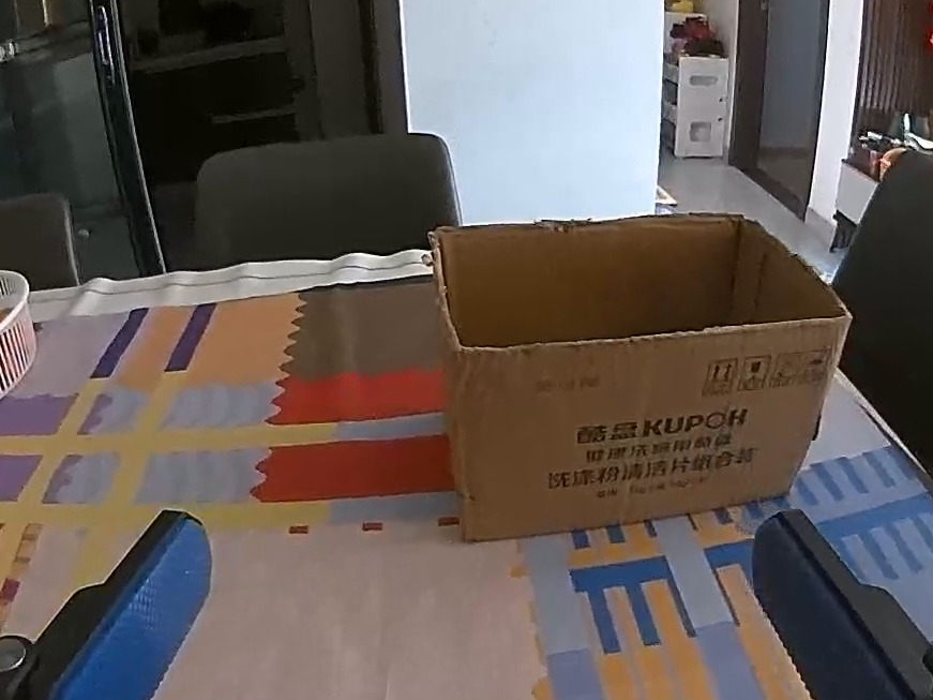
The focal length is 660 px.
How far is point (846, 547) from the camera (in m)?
0.369
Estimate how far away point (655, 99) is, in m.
1.451
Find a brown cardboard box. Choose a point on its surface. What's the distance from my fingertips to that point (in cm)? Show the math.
Where the fingertips would meet: pixel (479, 501), depth ≈ 13.1 cm
Brown cardboard box: pixel (646, 367), depth ≈ 33.2 cm
Ahead = object depth − fingertip depth = 33.2 − 13.1 = 20.1 cm
Right of the fingertips ≈ 8.6 cm
Down from the fingertips ≈ -1.5 cm
Total distance = √(ahead² + right² + down²) = √(20.1² + 8.6² + (-1.5)²) = 21.9 cm
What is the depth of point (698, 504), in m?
0.404
